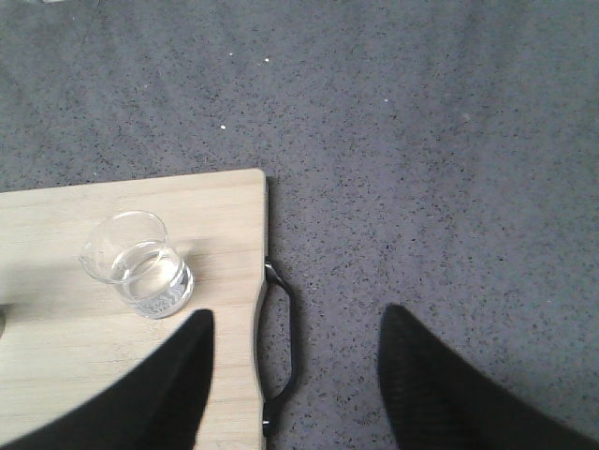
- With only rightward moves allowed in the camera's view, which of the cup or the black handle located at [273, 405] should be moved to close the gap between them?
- the cup
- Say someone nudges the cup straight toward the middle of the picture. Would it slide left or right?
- right
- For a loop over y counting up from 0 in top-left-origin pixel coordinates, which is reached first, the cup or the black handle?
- the cup
